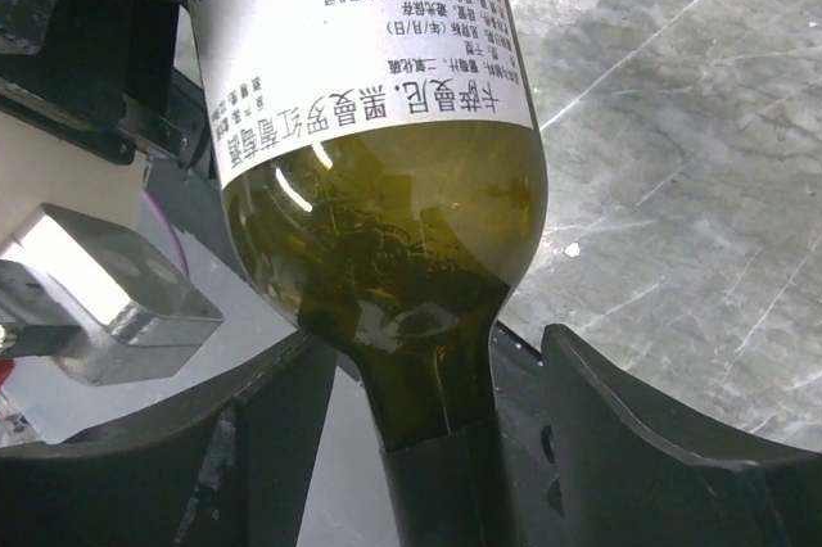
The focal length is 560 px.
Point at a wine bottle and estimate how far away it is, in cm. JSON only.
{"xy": [380, 159], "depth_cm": 10.1}
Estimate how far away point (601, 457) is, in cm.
8.8
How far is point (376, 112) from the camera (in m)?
0.100
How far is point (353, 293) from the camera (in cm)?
10.6
